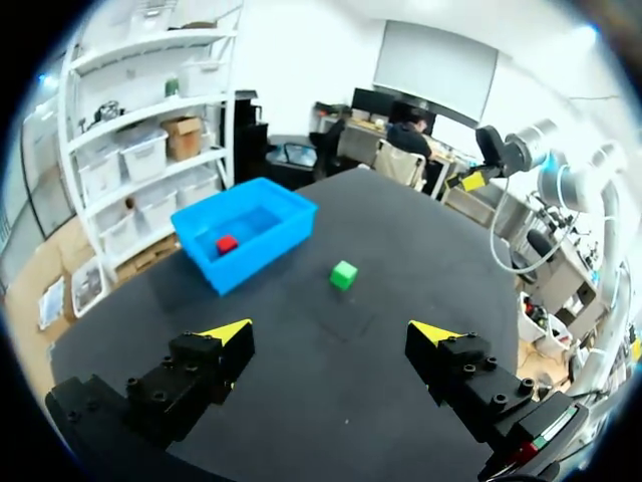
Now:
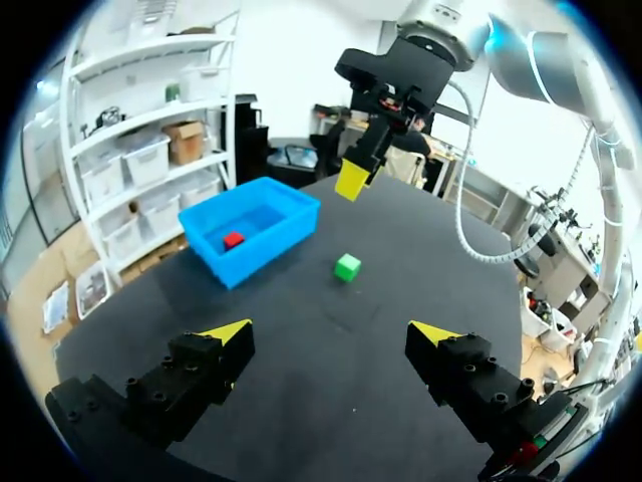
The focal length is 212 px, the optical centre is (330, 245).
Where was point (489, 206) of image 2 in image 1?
[487, 209]
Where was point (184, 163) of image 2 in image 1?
[181, 158]
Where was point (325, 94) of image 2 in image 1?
[328, 92]
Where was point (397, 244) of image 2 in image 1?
[395, 250]
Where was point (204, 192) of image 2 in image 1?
[201, 188]
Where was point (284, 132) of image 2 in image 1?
[284, 129]
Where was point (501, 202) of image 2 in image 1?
[499, 205]
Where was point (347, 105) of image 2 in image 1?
[348, 104]
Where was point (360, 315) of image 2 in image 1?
[355, 324]
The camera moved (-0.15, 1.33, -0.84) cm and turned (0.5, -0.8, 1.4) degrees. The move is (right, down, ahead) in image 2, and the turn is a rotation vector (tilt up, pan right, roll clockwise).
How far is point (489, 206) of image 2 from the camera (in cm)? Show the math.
Same point in image 1: (487, 209)
Lens distortion: too large to triangulate
Depth ≈ 236.7 cm
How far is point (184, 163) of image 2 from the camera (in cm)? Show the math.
Same point in image 1: (181, 158)
Lens distortion: too large to triangulate
Depth ≈ 103.5 cm
